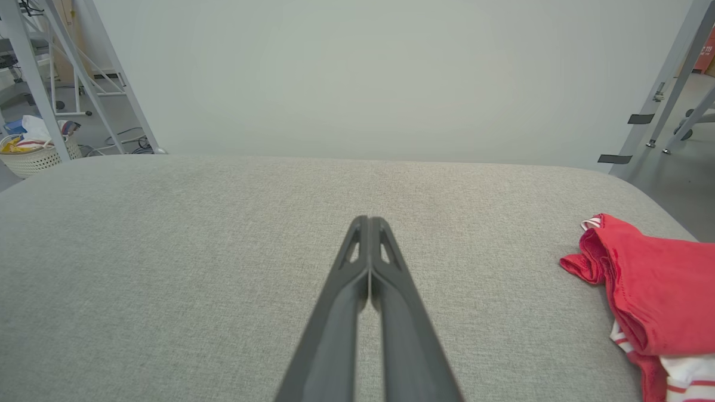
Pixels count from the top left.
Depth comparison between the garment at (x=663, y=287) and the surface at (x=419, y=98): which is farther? surface at (x=419, y=98)
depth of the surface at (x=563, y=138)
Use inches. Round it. 24
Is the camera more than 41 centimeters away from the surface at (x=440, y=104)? Yes
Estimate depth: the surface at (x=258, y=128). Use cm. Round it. 74
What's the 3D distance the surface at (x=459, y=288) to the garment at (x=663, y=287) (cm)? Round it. 17
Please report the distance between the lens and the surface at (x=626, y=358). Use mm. 221
